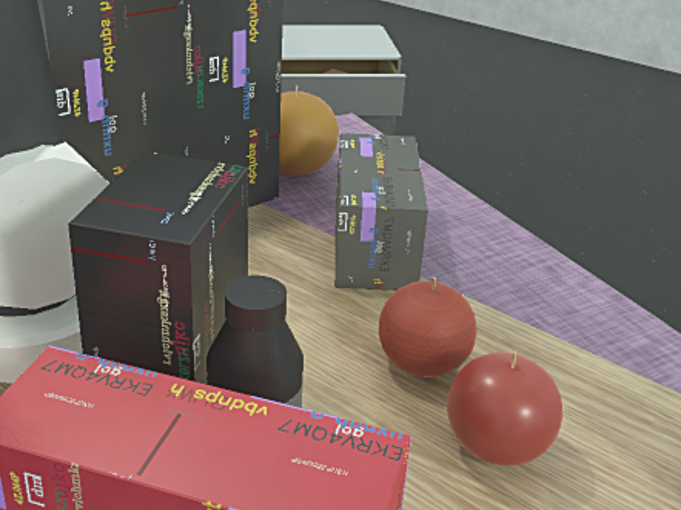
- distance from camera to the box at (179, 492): 0.36 metres
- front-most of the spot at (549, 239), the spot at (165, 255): the spot at (165, 255)
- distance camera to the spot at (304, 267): 0.69 metres
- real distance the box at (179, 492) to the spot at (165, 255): 0.12 metres
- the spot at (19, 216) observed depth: 0.51 metres
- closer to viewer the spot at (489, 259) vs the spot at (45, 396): the spot at (45, 396)
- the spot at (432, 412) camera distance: 0.56 metres
